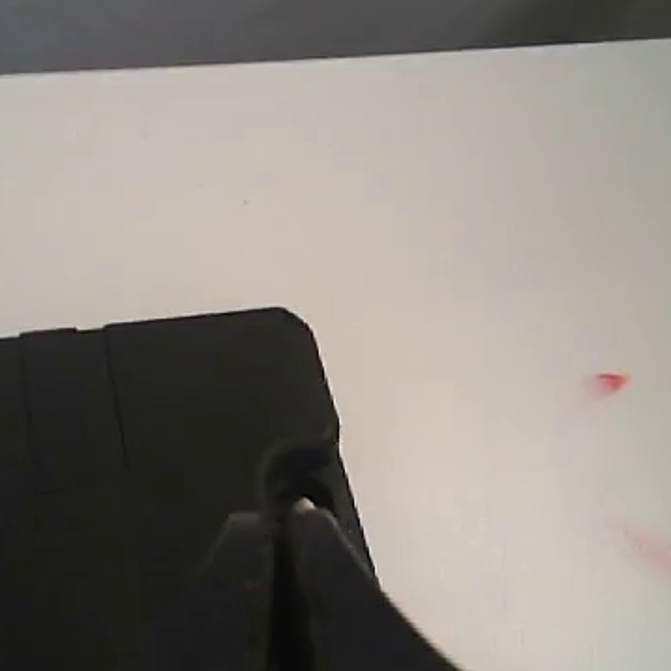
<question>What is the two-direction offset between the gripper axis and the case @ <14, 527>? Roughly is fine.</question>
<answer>Move 10 centimeters left and 12 centimeters down.</answer>
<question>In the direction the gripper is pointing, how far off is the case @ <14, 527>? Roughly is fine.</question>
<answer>About 22 centimeters.</answer>
